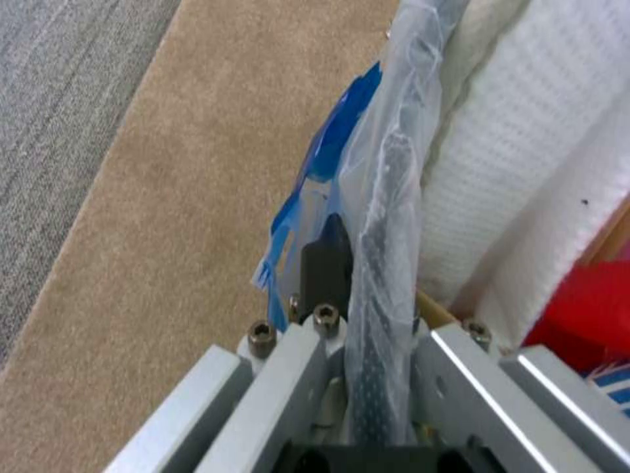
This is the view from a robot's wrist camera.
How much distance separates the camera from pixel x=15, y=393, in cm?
34.0 cm
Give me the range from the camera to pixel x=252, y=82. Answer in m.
0.523 m
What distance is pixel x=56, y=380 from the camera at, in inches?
13.7 in
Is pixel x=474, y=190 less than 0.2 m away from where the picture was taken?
yes
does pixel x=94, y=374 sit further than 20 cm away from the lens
yes
